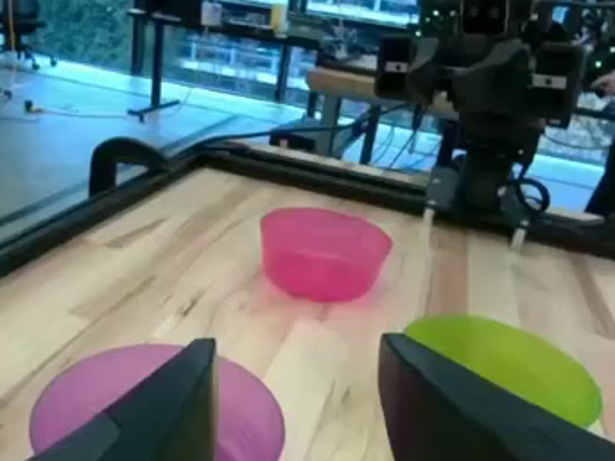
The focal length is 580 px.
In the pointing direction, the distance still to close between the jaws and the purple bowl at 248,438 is 0.160m.
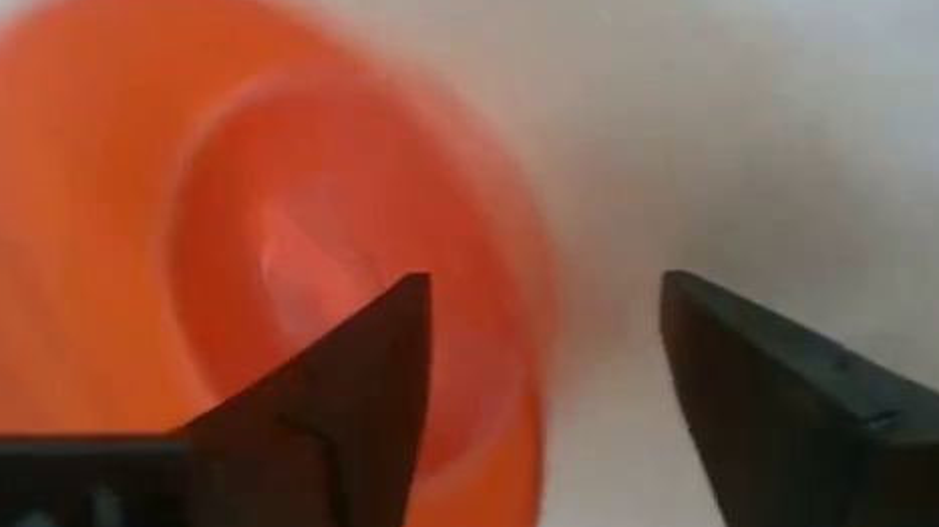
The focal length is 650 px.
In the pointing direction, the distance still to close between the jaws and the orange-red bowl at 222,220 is 0.035m.
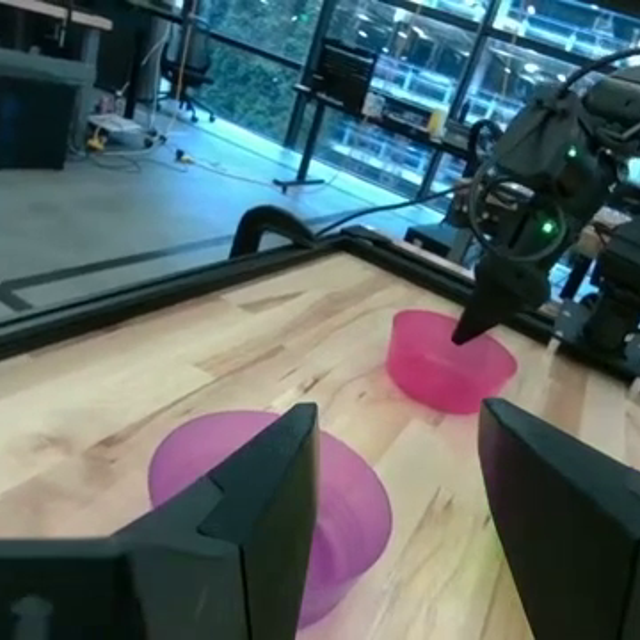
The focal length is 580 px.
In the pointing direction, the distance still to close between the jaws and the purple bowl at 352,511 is 0.163m.
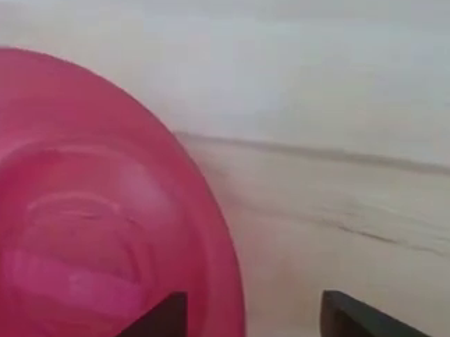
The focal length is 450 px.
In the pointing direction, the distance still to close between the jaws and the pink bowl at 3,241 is 0.041m.
